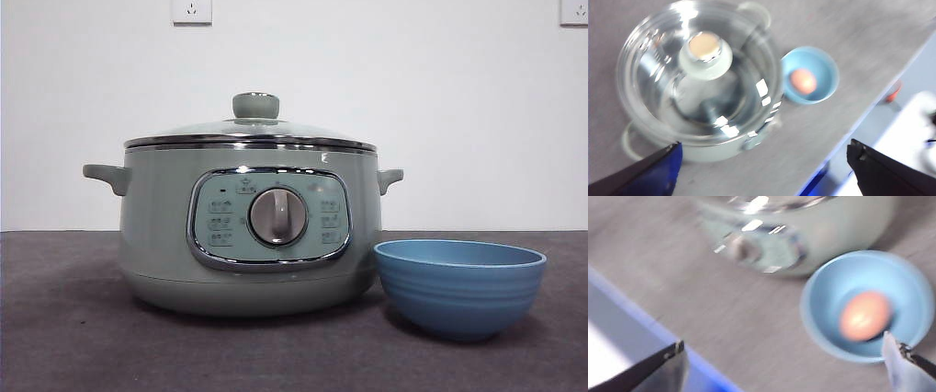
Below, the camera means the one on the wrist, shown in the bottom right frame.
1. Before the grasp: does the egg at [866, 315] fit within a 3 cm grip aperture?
No
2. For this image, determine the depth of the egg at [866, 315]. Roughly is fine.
35 cm
